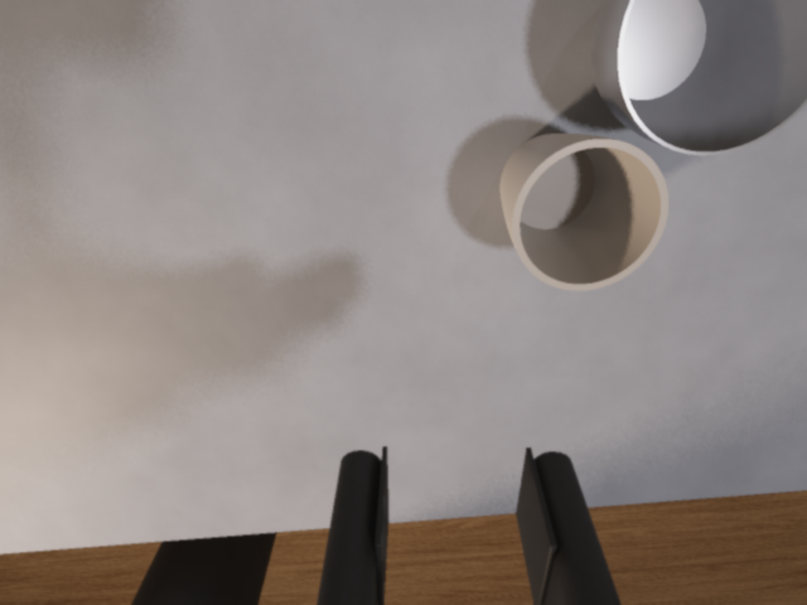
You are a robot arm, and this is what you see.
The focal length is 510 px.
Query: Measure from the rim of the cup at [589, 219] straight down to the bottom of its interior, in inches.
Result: 2.2
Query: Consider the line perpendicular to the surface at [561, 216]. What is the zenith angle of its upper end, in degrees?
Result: 0
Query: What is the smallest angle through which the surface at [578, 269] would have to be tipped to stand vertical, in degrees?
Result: 4
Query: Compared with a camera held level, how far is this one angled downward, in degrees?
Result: 64
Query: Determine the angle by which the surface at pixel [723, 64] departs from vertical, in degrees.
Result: 24
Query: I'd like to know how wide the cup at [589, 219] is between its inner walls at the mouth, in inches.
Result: 2.1
